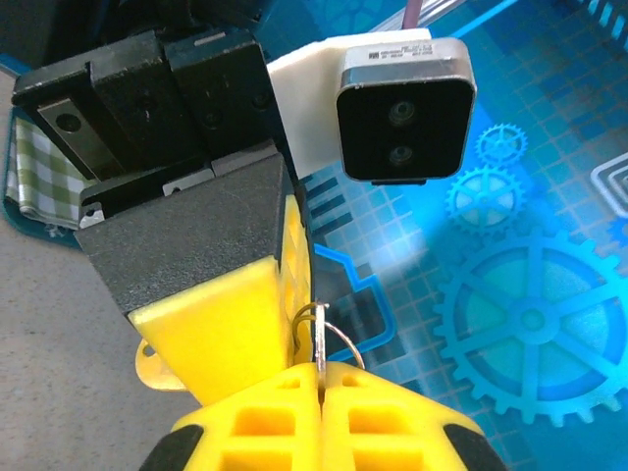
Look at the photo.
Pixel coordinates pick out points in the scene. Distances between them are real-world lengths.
Length of the straight line joining pixel (x=511, y=313) and pixel (x=111, y=96)? Reply in plain English. -> Best guess: 62.8 centimetres.
Please tell me the depth of pixel (x=22, y=232) as seen from the camera. Reply in plain English. -> I'd estimate 46.4 centimetres.
What is the distance between the camera and pixel (x=451, y=134)? Reply in plain English. -> I'd estimate 12.4 centimetres.
Depth estimate for pixel (x=511, y=313), please. Reply in plain English. -> Depth: 59.3 centimetres.
Can you tell how far pixel (x=490, y=279) is from the camera? Reply in plain English. -> Somewhere near 61.8 centimetres.
What is the range offset of pixel (x=495, y=285) behind pixel (x=111, y=96)? Reply in plain English. -> It's 51.4 centimetres deeper.
Now find how far pixel (x=490, y=279) is from pixel (x=267, y=197). Reply in plain English. -> The distance is about 60.3 centimetres.
For this image, determine the depth of pixel (x=267, y=197). Reply in plain English. -> Roughly 9.6 centimetres from the viewpoint.
